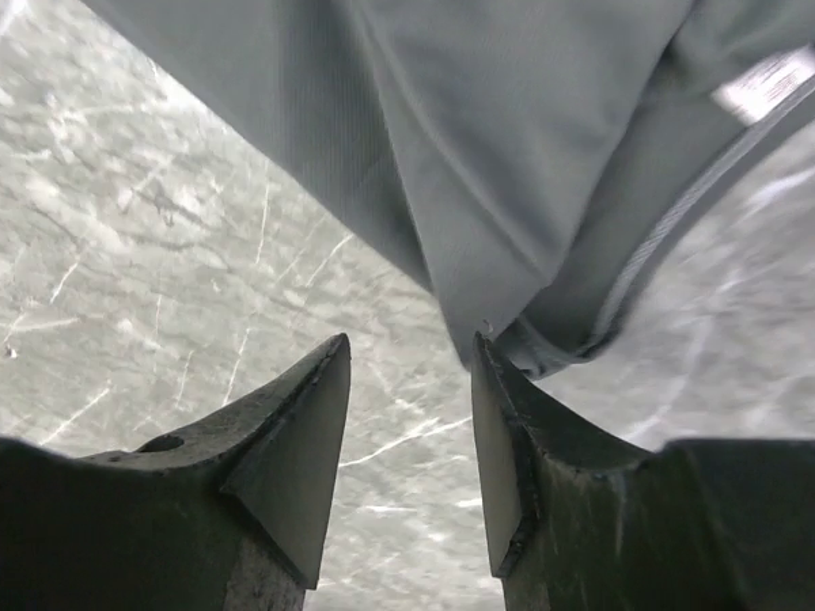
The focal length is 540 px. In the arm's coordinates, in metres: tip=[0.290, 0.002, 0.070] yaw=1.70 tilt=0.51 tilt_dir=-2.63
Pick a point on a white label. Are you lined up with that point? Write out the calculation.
White label: pixel (765, 87)
Spot straight below the gripper: (432, 299)
Offset right in the image ≈ 0.095 m
Offset up in the image ≈ 0.066 m
Image right, in the arm's axes = (cos(yaw), sin(yaw)) = (cos(1.70), sin(1.70)) = (-0.129, 0.992)
Image up, in the arm's axes = (-sin(yaw), cos(yaw)) = (-0.992, -0.129)
Move = offset right · image right + offset up · image up = 0.095 · (-0.129, 0.992) + 0.066 · (-0.992, -0.129) = (-0.078, 0.086) m
New position = tip + move = (0.290, 0.002) + (-0.078, 0.086) = (0.212, 0.088) m
Distance to move = √((-0.078)² + 0.086²) = 0.116 m
Lined up (within 0.02 m)? 0.116 ≥ 0.02, so no
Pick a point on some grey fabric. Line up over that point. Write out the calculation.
Grey fabric: pixel (454, 102)
Spot straight below the gripper: (432, 299)
Offset right in the image ≈ 0.005 m
Offset up in the image ≈ 0.062 m
Image right, in the arm's axes = (cos(yaw), sin(yaw)) = (cos(1.70), sin(1.70)) = (-0.129, 0.992)
Image up, in the arm's axes = (-sin(yaw), cos(yaw)) = (-0.992, -0.129)
Move = offset right · image right + offset up · image up = 0.005 · (-0.129, 0.992) + 0.062 · (-0.992, -0.129) = (-0.062, -0.003) m
New position = tip + move = (0.290, 0.002) + (-0.062, -0.003) = (0.228, -0.001) m
Distance to move = √((-0.062)² + (-0.003)²) = 0.062 m
Lined up before the move (within 0.02 m)? 0.062 ≥ 0.02, so no
